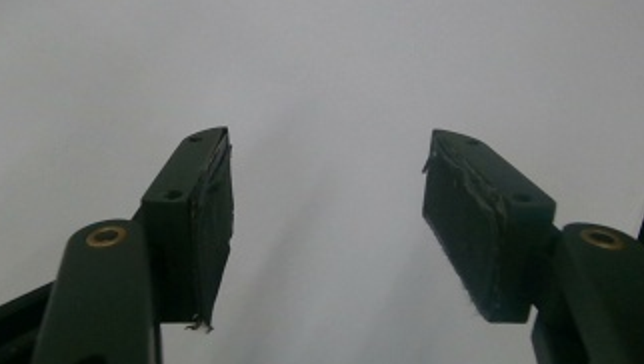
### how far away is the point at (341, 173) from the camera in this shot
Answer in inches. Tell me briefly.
The point at (341, 173) has a depth from the camera of 7.2 in.

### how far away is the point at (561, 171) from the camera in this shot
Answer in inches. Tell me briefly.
The point at (561, 171) has a depth from the camera of 8.0 in.

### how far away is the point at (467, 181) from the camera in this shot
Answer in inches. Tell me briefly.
The point at (467, 181) has a depth from the camera of 3.7 in.

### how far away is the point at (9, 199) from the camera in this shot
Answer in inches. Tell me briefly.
The point at (9, 199) has a depth from the camera of 6.2 in.

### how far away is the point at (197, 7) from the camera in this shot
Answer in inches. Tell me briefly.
The point at (197, 7) has a depth from the camera of 7.7 in.

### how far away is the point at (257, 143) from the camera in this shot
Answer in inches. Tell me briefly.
The point at (257, 143) has a depth from the camera of 7.1 in.

